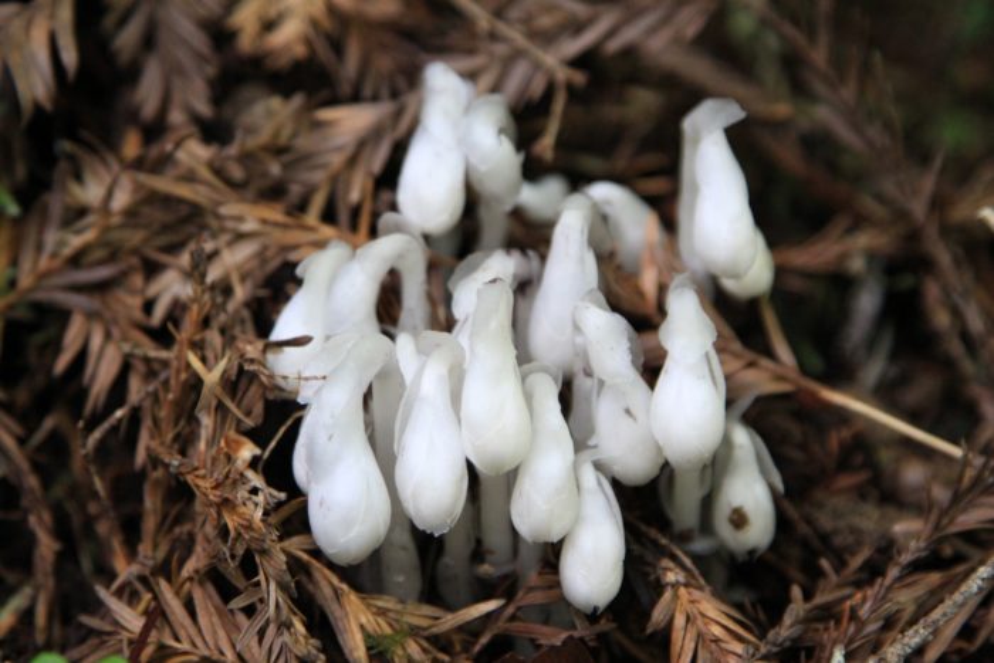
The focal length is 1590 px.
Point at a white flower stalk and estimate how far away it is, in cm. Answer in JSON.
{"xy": [689, 401], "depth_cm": 21.6}
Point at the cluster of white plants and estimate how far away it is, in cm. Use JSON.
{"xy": [523, 369], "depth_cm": 22.7}
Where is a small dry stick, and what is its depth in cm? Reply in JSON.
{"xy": [847, 402], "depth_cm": 25.7}
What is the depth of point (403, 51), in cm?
28.2
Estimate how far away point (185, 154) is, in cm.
26.7
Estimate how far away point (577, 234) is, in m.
0.234
